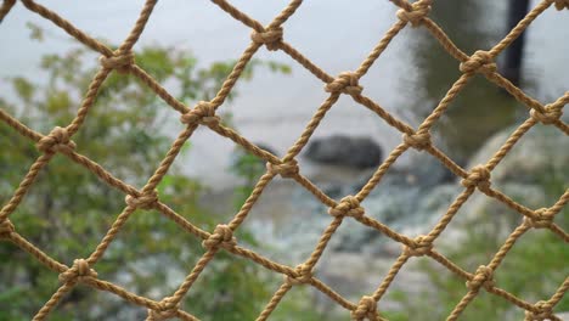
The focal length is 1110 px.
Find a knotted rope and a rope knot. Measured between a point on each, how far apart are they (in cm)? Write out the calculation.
Knotted rope: at (344, 84), depth ≈ 132.3 cm
Rope knot: at (56, 141), depth ≈ 121.9 cm
Offset in the image plane ≈ 32.8 cm
Depth offset = 132.3 - 121.9 = 10.4 cm
Total distance = √(offset in the image plane² + depth offset²) = √(32.8² + 10.4²) = 34.4 cm
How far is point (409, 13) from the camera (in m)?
1.333
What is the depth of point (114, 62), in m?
1.232
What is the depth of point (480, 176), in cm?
141.0
